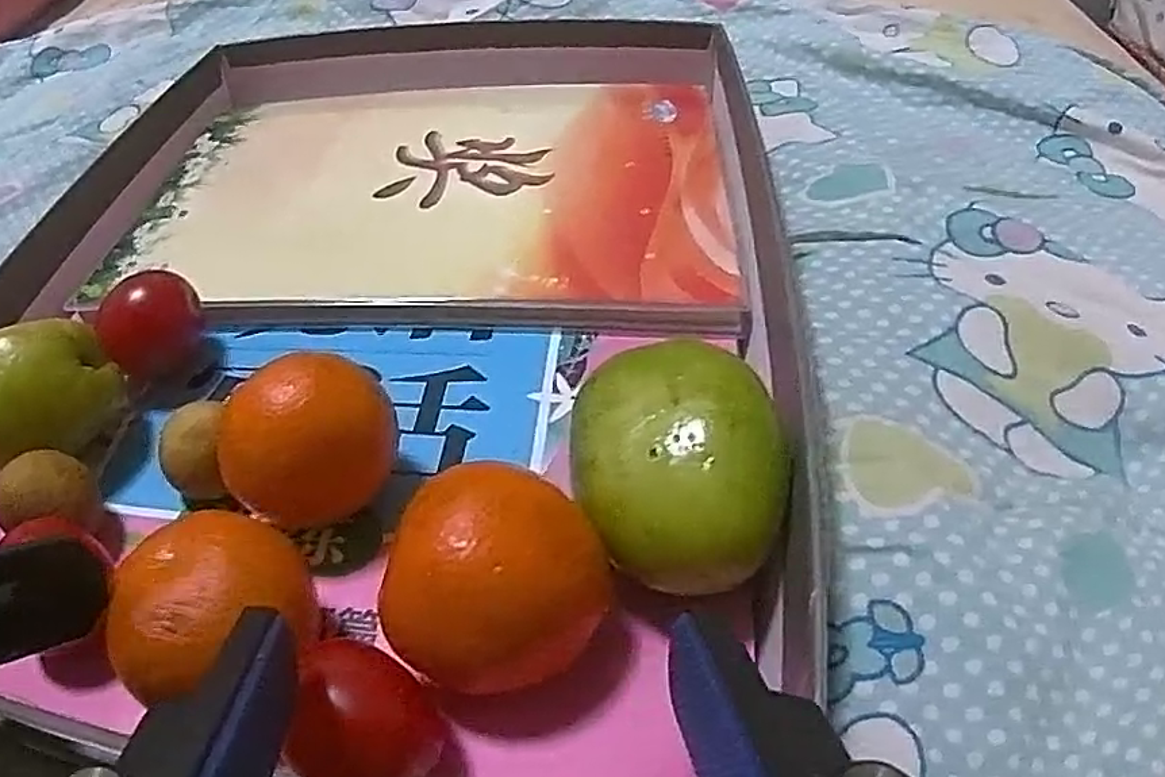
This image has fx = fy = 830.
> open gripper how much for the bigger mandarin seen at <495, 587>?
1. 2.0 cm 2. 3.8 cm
2
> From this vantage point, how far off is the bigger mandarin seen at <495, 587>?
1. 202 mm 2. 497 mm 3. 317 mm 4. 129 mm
4
